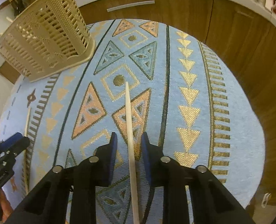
[request] Could you check if the surface at (149, 149) is closer to the camera than 2.2 inches? Answer yes or no.
[reply] no
[request] Please tell me the depth of the basket at pixel (48, 38) as seen from the camera. Measure in inches.
[reply] around 4.8 inches
[request] What's the range from the camera to the surface at (168, 76) in inches?
[reply] around 6.2 inches
[request] Quick check: how far is the basket at pixel (48, 38) from the surface at (152, 54) in inches?
[reply] around 6.8 inches
[request] Find the depth of the surface at (155, 49). Measure in inches.
[reply] around 7.1 inches
[request] The surface at (64, 83) further away than the surface at (177, 82)? Answer yes or no.
[reply] yes
